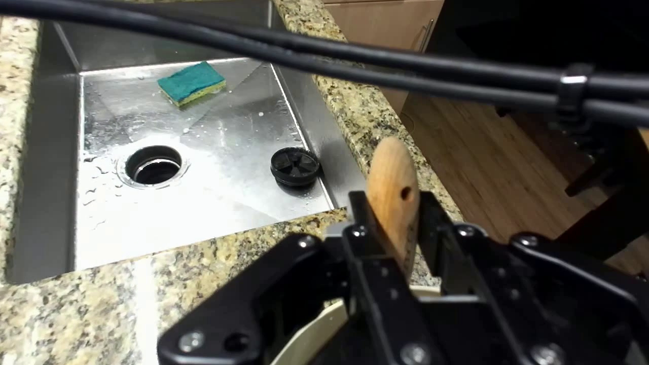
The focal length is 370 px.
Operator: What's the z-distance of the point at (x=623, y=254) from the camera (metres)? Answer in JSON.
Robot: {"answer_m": 1.54}
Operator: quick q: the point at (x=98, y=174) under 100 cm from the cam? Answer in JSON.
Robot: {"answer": true}
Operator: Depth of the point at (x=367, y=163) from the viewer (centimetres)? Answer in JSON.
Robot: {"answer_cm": 49}
